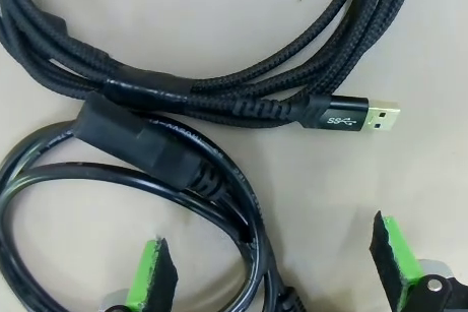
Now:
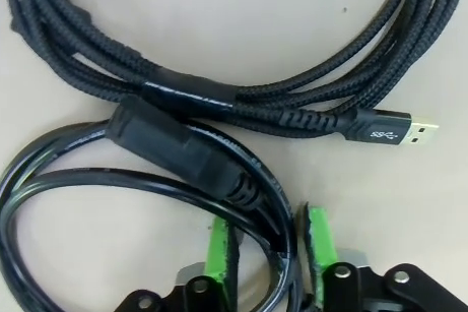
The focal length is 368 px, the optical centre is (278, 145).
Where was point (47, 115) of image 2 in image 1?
[32, 115]
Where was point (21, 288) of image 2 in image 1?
[18, 280]
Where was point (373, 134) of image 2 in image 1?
[329, 121]
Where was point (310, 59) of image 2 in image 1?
[267, 49]
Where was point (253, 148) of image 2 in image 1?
[216, 139]
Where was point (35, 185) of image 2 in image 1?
[21, 180]
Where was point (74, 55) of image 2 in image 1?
[49, 59]
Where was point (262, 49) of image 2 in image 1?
[220, 42]
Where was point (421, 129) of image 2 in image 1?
[382, 114]
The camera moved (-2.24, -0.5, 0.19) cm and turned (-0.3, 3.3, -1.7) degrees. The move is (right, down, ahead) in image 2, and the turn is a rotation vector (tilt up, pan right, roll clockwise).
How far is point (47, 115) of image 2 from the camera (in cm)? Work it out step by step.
Same point in image 1: (32, 115)
Lens distortion: too large to triangulate
Depth: about 13.2 cm
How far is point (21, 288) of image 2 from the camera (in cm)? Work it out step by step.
Same point in image 1: (18, 280)
Lens distortion: too large to triangulate
Depth: about 15.7 cm
